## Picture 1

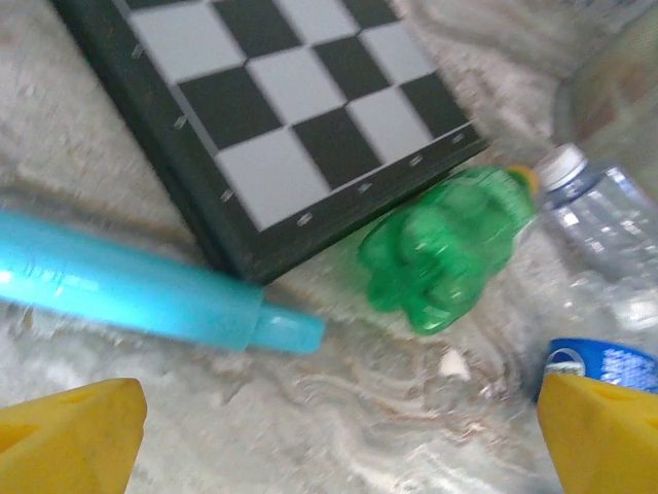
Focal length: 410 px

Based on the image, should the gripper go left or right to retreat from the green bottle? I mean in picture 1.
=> left
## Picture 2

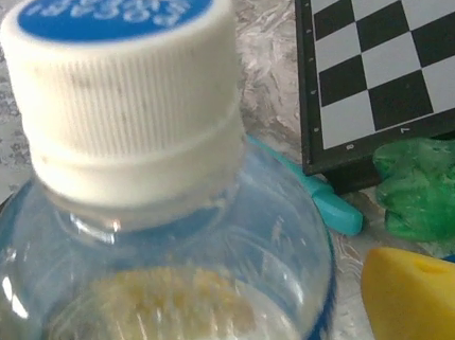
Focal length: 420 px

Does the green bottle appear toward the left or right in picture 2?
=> right
